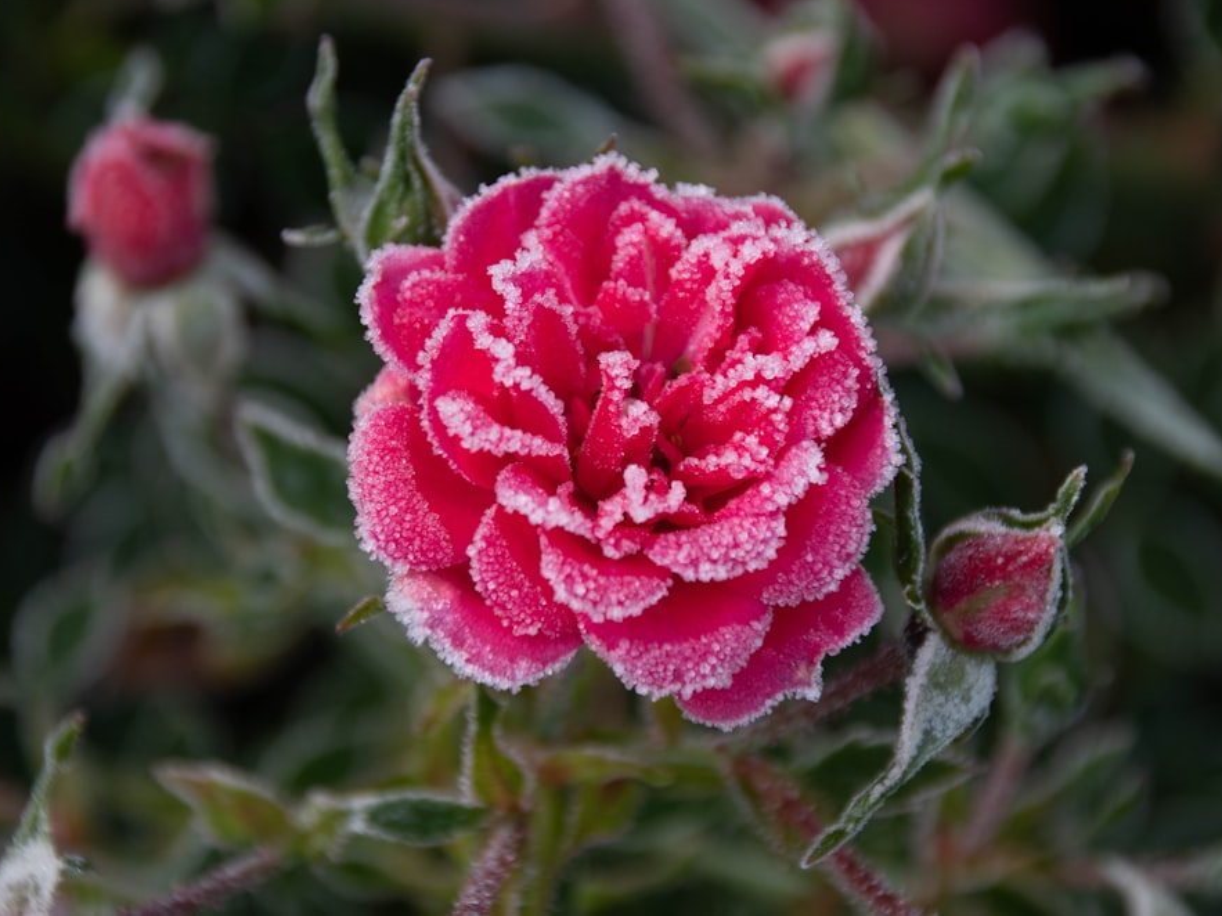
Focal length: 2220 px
> Distance from the flower petal at pixel 789,656 to the point at 163,350?
Approx. 8.3 centimeters.
> Determine whether the flower bud at pixel 143,199 or the flower petal at pixel 789,656 is closer to the camera.
The flower petal.
> distance from camera to the green leaf at pixel 922,731?
Approx. 16.5 centimeters.
